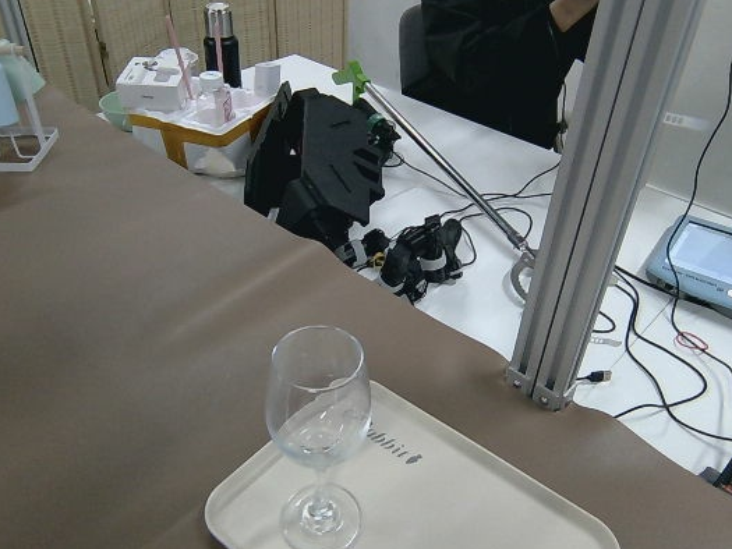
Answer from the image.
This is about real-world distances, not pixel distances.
<question>how far the spot at (198, 524) from the spot at (487, 162)
Tell me briefly.</question>
<answer>Roughly 97.0 centimeters in a straight line.</answer>
<question>what is distance between the spot at (675, 505) and the spot at (332, 16)
Tell me briefly.</question>
<answer>Best guess: 241.7 centimeters.</answer>
<question>Give me the depth of the spot at (487, 162). Tell me briefly.</question>
<answer>I'd estimate 132.1 centimeters.</answer>
<question>distance the spot at (131, 251) and the spot at (204, 151)
Tell me briefly.</question>
<answer>They're about 36.7 centimeters apart.</answer>
<question>Compared with the spot at (332, 16), is the spot at (204, 151) farther from the camera?</question>
<answer>Nope</answer>
<question>Is the spot at (675, 505) nearer to the camera than the spot at (131, 251), or the other way round? Tell me briefly.</question>
<answer>the spot at (675, 505)</answer>
